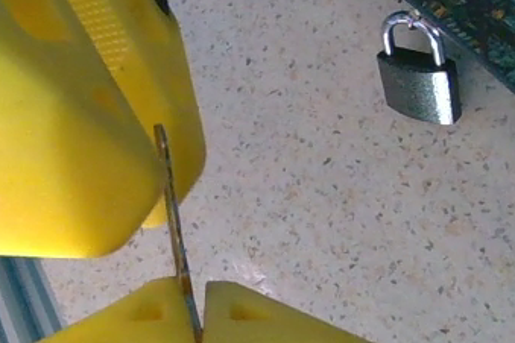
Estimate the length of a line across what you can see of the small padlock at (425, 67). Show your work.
Real span ≈ 3.1 cm
Endpoints: (380, 73), (455, 64)
Span in pixels = √((455 − 380)² + (73 − 64)²) = 76 px
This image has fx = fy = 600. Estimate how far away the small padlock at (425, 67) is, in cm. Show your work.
Depth = focal length × real span ÷ span in pixels = 600 × 3.1 ÷ 76 = 24.5 cm
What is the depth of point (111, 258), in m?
0.35
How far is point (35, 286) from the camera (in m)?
0.39
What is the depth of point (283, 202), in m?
0.29
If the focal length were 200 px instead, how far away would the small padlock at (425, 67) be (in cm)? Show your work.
Depth = focal length × real span ÷ span in pixels = 200 × 3.1 ÷ 76 = 8.2 cm
